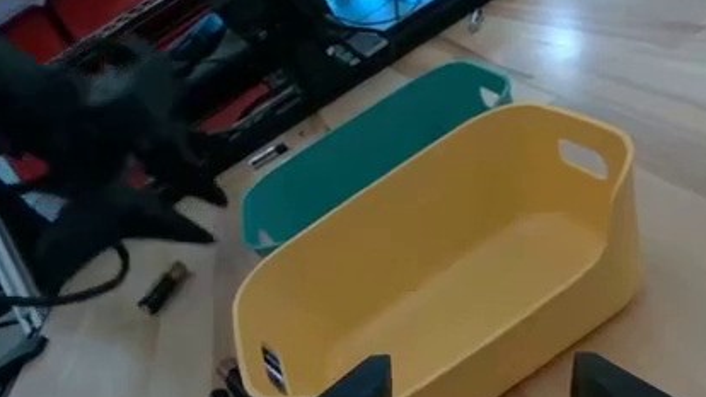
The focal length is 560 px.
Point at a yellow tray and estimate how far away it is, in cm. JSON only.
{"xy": [469, 266], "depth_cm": 26.7}
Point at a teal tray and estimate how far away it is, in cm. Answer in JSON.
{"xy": [439, 103], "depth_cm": 34.0}
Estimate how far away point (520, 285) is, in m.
0.243
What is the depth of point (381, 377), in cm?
9.2
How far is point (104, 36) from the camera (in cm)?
208.7
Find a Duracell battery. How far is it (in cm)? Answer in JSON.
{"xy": [176, 275], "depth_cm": 44.6}
